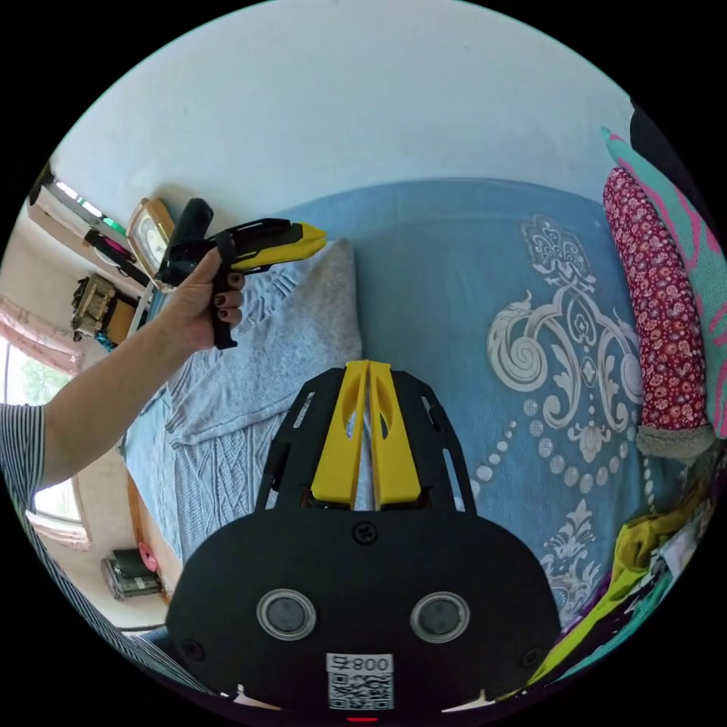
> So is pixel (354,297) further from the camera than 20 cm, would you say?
yes
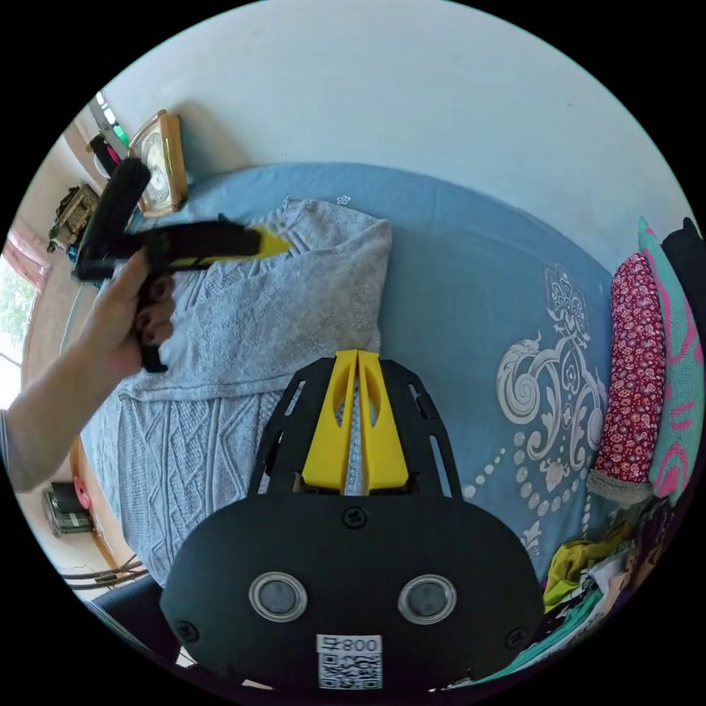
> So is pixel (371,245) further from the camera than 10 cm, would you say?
yes
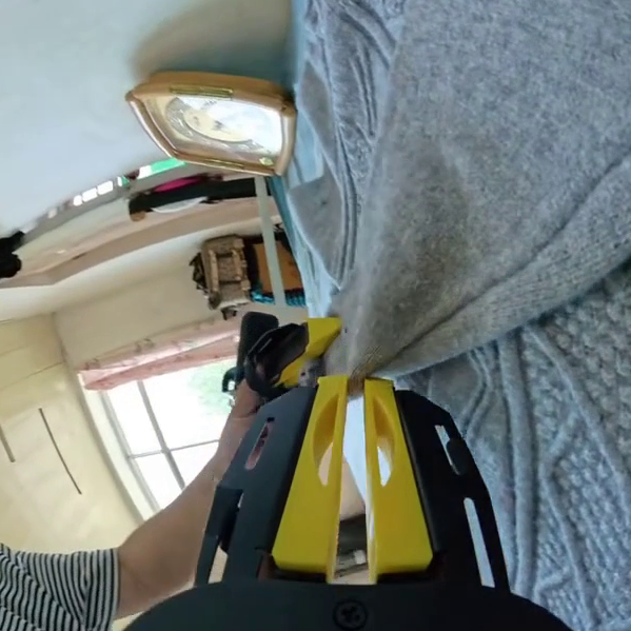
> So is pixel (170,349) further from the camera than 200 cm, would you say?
yes
